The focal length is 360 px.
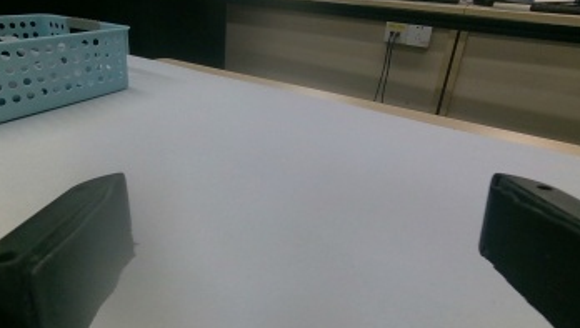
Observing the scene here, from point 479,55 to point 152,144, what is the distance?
134.1 centimetres

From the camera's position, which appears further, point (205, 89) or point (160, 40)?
point (160, 40)

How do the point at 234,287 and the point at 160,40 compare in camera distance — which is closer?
the point at 234,287

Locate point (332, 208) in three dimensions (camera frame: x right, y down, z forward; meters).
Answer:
(0.032, 0.034, 0.275)

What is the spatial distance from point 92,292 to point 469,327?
187 mm

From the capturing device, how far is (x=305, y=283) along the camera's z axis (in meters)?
0.21

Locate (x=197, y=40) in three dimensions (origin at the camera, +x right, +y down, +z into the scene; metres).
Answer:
(-0.346, -0.461, 1.332)

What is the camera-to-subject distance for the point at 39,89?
1.275 ft

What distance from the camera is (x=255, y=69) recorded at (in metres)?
1.78

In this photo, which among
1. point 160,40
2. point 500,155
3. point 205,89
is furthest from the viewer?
point 160,40

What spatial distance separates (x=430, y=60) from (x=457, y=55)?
0.303 feet

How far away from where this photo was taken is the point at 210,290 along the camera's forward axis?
198 mm

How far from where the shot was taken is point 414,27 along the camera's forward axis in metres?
1.37

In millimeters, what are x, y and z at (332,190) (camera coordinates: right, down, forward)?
(34, 22, 298)

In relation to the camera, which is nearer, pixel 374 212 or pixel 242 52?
pixel 374 212

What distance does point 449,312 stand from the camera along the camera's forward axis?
0.20 meters

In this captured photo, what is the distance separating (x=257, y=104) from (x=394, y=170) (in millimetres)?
210

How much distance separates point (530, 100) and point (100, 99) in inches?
55.57

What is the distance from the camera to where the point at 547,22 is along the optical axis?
1164mm

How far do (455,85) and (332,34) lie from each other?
53.4 centimetres

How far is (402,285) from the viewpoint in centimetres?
21.2

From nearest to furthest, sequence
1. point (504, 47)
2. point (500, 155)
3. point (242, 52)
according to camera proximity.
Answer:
point (500, 155) → point (504, 47) → point (242, 52)

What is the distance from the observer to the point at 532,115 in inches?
52.84
